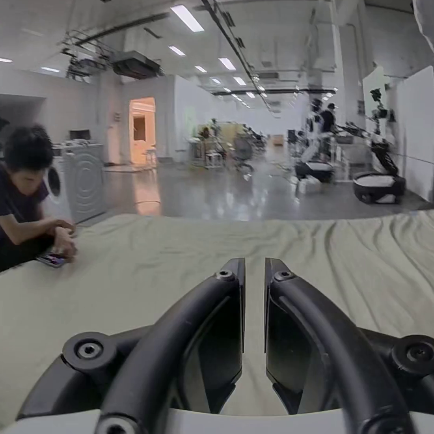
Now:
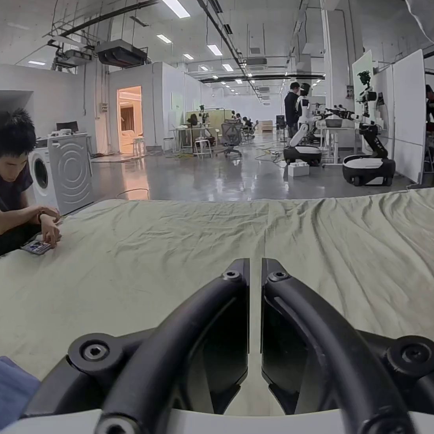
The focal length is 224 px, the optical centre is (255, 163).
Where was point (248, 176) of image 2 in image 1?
[259, 191]
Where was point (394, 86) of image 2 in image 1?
[405, 102]
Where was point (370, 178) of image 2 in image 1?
[381, 196]
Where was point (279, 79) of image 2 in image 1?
[290, 93]
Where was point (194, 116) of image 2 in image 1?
[206, 129]
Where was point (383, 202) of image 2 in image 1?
[394, 225]
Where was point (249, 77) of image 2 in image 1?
[261, 91]
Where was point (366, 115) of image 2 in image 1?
[378, 132]
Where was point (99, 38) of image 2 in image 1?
[113, 48]
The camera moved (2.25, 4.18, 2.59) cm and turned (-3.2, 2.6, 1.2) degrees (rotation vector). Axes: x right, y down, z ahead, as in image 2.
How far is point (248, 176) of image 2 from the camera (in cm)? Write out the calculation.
Match in image 1: (259, 191)
Lens distortion: small
With the camera's turn undone = (259, 191) rotated by (3.2, -2.6, -1.2) degrees = (249, 178)
Parallax in y = 178 - 176 = 2 px, too small to triangulate
Estimated depth ≈ 375.2 cm
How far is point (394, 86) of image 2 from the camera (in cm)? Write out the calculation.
Match in image 1: (405, 102)
Lens distortion: too large to triangulate
Estimated depth ≈ 300.5 cm
